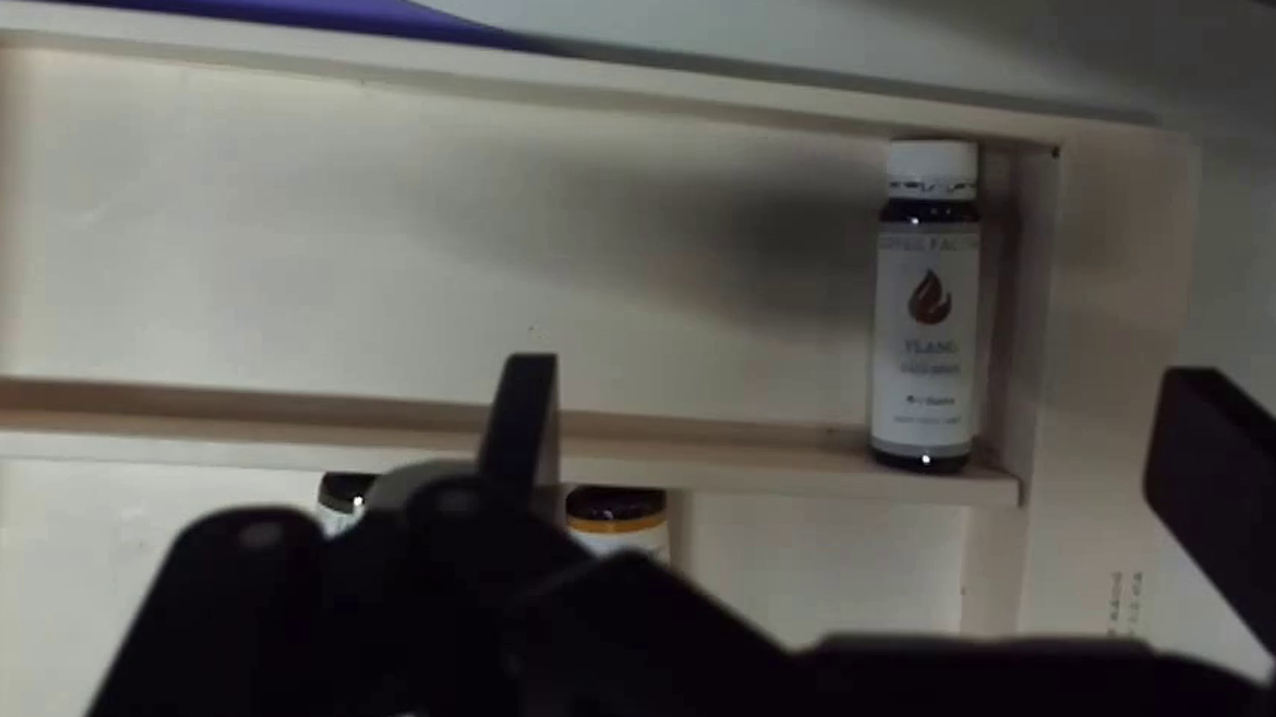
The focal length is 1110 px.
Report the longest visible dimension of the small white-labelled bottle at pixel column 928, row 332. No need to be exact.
Looks like 81 mm.
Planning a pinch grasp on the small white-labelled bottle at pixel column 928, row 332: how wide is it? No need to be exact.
It's about 26 mm across.
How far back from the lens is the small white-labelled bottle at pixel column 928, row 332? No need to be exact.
Depth: 268 mm.
